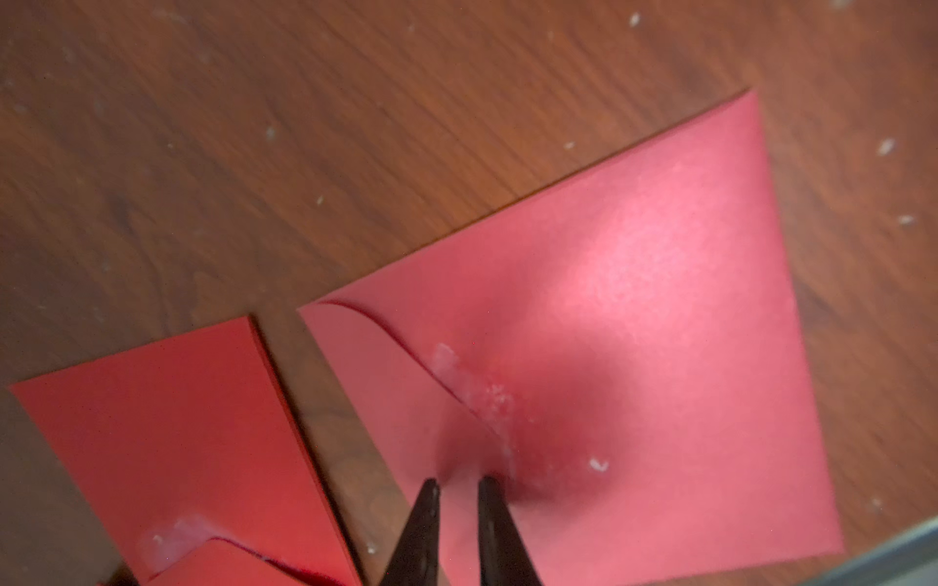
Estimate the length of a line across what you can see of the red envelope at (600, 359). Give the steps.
Real span ≈ 11.0 cm
Edges: (354, 407), (798, 321)
Span in pixels = √((798 − 354)² + (407 − 321)²) = 452 px
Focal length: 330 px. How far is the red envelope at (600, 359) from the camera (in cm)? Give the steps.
Distance from the camera = focal length × real span ÷ span in pixels = 330 × 11.0 ÷ 452 = 8.0 cm
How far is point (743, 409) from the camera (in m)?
0.078
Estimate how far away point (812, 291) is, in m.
0.068
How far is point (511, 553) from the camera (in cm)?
6.7
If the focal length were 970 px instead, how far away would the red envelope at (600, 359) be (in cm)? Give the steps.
Distance from the camera = focal length × real span ÷ span in pixels = 970 × 11.0 ÷ 452 = 23.6 cm
